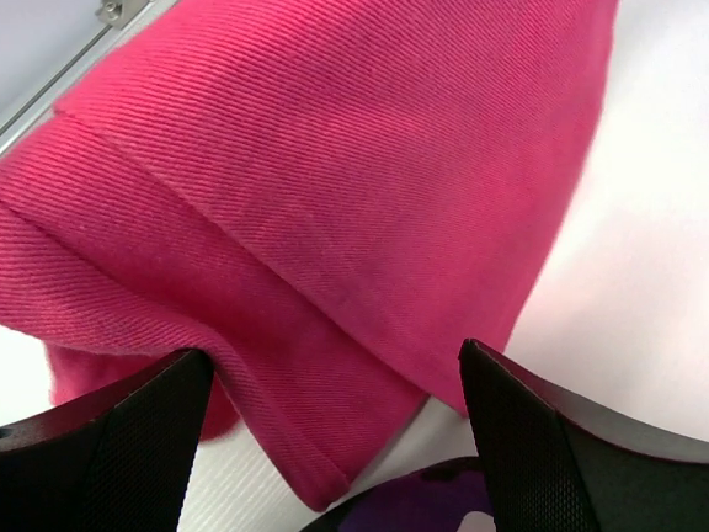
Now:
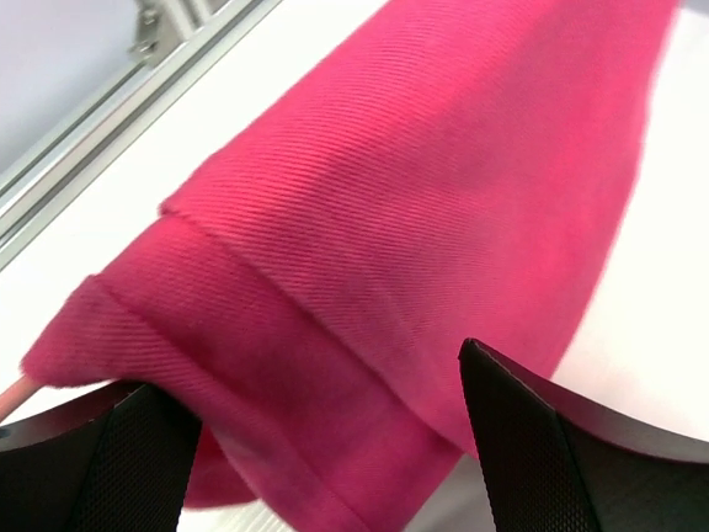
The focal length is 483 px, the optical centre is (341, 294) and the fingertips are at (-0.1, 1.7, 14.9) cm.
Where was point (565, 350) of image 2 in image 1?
[530, 291]
